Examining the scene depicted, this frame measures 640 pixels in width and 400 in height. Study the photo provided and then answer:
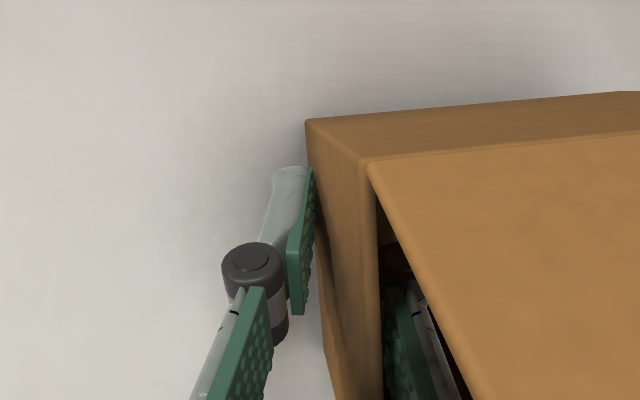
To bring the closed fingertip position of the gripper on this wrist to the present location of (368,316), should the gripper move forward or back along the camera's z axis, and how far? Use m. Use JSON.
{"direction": "back", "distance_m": 0.057}

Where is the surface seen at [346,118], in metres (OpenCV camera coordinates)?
(0.009, -0.028, 0.144)

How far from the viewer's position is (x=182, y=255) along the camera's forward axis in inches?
6.07

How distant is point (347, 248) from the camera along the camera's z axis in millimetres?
91

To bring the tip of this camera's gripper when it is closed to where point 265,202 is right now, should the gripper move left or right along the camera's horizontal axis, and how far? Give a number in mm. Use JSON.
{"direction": "left", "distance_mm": 24}

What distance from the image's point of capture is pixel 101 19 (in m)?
0.129

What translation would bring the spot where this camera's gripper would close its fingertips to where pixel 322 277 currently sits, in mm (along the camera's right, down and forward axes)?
(-2, 21, 15)

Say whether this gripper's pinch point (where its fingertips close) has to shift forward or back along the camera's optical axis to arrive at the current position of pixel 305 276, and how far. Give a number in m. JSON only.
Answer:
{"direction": "back", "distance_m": 0.022}

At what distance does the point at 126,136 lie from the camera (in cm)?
13.9

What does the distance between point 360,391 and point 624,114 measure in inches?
3.50

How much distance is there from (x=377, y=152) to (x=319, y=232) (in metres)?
0.073

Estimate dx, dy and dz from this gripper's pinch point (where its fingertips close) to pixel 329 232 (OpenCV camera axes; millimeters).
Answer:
(0, 2, -18)

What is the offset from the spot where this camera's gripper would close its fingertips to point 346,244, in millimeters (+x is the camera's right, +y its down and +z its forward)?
(3, 3, -44)

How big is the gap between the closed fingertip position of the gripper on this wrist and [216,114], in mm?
54

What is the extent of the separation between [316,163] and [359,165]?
0.060 meters

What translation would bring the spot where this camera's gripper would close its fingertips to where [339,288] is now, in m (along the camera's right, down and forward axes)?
(0.002, 0.016, -0.026)

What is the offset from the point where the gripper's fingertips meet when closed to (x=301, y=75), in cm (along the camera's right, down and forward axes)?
(-1.0, -5.2, 1.6)

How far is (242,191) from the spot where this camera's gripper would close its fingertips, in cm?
3.8

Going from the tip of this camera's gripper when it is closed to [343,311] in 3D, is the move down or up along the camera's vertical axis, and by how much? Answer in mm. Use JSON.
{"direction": "down", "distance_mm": 22}

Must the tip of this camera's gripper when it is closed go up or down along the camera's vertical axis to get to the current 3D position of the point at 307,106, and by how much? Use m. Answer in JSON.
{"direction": "up", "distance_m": 0.041}
